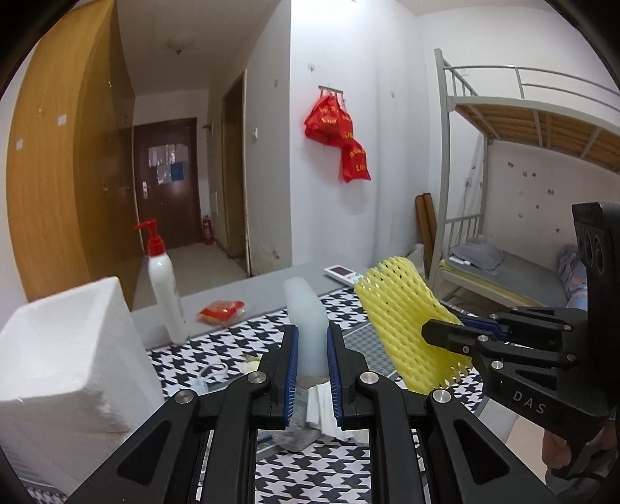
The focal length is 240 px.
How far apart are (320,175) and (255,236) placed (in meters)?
0.838

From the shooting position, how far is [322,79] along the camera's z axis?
118.0 centimetres

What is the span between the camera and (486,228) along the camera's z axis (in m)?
1.740

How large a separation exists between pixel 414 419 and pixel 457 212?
2.420 meters

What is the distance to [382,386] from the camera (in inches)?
2.93

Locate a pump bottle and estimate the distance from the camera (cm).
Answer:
(165, 287), 30.0 cm

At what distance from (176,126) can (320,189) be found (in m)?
2.962

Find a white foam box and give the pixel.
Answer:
(66, 365)

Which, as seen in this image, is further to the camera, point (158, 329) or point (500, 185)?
point (500, 185)

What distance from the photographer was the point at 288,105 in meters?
1.159

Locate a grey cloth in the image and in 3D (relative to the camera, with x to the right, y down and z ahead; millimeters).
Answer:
(298,434), at (-12, 158, 189)

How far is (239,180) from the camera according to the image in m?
2.536

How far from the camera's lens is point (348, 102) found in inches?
52.73

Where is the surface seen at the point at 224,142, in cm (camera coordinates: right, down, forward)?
(-98.2, -143.3, 229.7)

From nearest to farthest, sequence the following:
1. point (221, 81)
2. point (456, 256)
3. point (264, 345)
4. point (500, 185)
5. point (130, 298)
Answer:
point (264, 345) → point (456, 256) → point (500, 185) → point (130, 298) → point (221, 81)

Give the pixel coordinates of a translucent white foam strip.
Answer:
[304, 310]

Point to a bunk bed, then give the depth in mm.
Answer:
[485,187], 1649 mm

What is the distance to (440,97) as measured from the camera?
3.130 ft

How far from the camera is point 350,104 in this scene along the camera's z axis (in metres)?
1.355

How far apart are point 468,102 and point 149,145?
3.817m

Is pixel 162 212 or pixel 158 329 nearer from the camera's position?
pixel 158 329

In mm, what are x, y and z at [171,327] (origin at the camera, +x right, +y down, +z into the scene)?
(-218, 89, 319)
